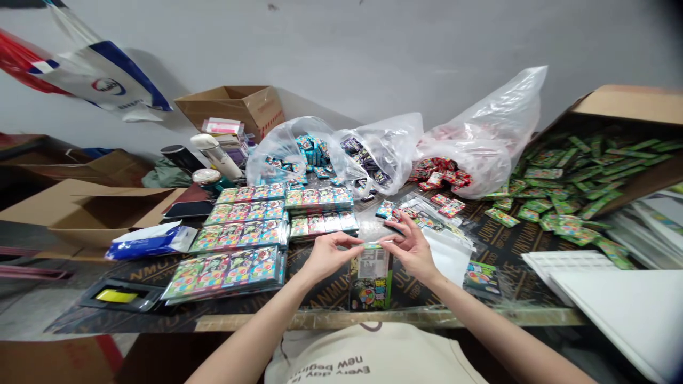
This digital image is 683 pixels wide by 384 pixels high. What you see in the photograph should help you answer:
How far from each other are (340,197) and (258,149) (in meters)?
0.332

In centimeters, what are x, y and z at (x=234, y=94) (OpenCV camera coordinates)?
(-60.6, -69.9, 91.2)

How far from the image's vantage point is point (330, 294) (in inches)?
15.08

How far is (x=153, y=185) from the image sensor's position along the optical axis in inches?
49.24

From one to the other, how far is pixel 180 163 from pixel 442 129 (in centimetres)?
102.1

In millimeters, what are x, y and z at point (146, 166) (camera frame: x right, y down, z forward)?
(-1590, -260, 1337)

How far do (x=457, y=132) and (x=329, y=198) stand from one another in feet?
2.040

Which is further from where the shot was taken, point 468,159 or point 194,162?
point 194,162

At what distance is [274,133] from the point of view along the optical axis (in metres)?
0.524

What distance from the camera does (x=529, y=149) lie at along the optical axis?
2.006 ft

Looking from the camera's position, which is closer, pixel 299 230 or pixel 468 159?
pixel 299 230

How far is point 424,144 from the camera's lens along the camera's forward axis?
694 millimetres

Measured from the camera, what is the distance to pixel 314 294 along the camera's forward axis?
383mm

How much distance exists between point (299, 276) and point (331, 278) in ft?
0.628

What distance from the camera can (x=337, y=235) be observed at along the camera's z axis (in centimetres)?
30.0

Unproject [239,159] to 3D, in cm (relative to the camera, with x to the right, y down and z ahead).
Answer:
(-45.1, -17.7, 71.4)

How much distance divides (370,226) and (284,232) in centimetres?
25.9

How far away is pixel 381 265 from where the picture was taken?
335 mm

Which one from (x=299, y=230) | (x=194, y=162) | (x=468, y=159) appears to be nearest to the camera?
(x=299, y=230)

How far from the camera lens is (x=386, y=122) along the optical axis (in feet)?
2.082

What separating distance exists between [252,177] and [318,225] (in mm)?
350

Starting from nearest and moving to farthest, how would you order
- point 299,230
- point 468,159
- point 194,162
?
point 299,230 → point 468,159 → point 194,162
